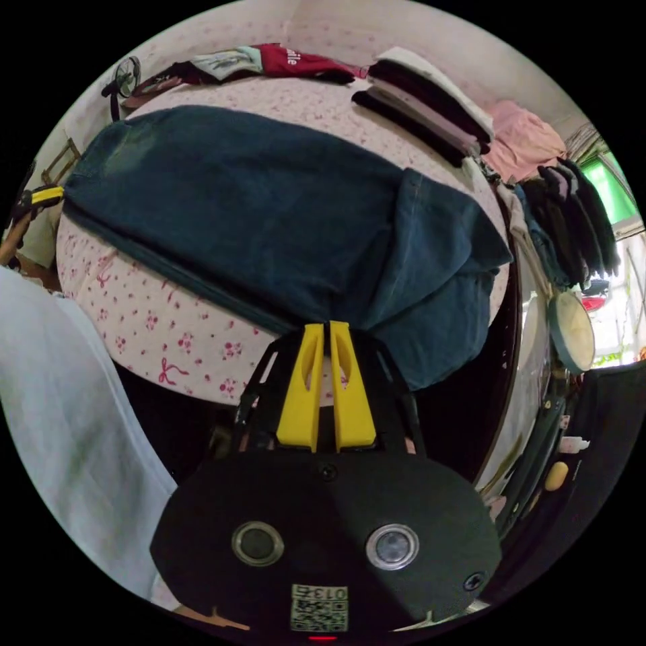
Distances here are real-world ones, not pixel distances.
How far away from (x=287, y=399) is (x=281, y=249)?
13.6 centimetres

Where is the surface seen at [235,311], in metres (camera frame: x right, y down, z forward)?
(-0.079, -0.016, 0.157)

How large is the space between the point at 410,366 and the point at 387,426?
159 millimetres

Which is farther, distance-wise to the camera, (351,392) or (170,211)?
(170,211)

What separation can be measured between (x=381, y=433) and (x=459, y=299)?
0.834ft

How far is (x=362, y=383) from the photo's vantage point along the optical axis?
79 mm

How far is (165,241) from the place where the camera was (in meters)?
0.135

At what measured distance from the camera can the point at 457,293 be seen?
0.228 metres

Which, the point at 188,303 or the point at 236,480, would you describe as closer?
the point at 236,480

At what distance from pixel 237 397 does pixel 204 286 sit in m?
0.104

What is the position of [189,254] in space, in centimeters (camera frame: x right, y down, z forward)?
(-12.6, -6.9, 14.2)

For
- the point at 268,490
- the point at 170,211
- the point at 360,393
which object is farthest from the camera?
the point at 170,211

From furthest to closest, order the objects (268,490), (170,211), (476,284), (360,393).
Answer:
(476,284) → (170,211) → (360,393) → (268,490)

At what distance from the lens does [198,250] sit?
144 millimetres

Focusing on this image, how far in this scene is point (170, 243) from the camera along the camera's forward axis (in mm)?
137

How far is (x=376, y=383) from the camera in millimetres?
79

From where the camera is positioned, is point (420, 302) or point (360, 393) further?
point (420, 302)

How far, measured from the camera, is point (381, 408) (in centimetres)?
6.9

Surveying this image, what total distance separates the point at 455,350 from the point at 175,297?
0.333 meters

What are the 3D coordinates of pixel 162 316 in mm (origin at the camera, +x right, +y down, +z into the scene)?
(-154, -11, 141)

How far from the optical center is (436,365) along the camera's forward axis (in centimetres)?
21.1

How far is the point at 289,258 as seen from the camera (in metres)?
0.163

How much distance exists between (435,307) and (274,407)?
0.734 feet
